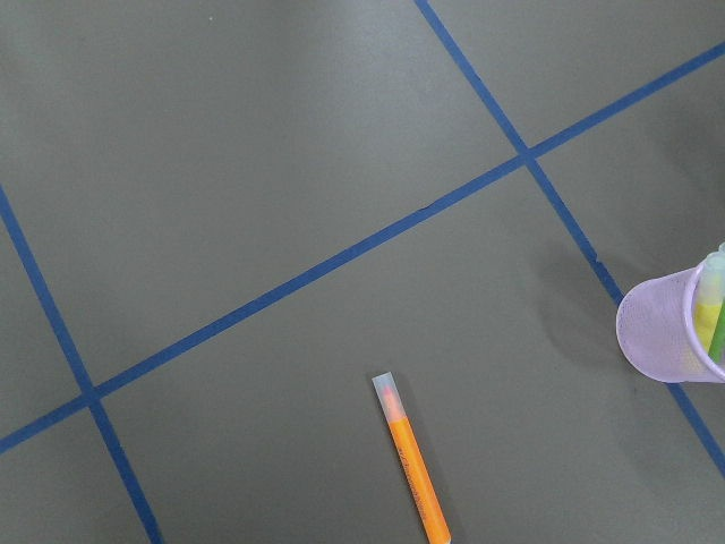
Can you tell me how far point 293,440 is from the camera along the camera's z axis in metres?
0.403

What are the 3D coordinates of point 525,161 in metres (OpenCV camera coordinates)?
(0.137, -0.095, 0.442)

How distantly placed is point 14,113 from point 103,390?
9.91 inches

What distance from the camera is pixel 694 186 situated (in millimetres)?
439

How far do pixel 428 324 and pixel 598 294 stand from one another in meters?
0.139

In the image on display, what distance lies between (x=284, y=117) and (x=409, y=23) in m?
0.140

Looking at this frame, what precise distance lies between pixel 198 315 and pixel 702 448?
1.329 feet

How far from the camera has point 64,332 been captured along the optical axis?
16.46 inches

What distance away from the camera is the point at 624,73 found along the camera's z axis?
1.501 feet

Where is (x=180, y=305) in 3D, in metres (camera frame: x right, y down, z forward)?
(-0.146, 0.025, 0.422)

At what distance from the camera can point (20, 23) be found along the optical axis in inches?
18.30

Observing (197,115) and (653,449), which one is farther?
(197,115)

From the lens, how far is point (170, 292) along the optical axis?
0.423 metres

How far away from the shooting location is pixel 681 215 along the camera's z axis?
435mm

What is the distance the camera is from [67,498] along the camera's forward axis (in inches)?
15.62

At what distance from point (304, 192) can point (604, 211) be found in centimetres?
24.9

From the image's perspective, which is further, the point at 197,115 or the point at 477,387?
the point at 197,115

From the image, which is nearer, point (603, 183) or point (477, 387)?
point (477, 387)

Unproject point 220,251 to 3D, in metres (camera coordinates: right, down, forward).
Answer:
(-0.116, -0.019, 0.429)

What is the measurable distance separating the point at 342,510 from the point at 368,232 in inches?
8.49

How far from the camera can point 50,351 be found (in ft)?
1.364
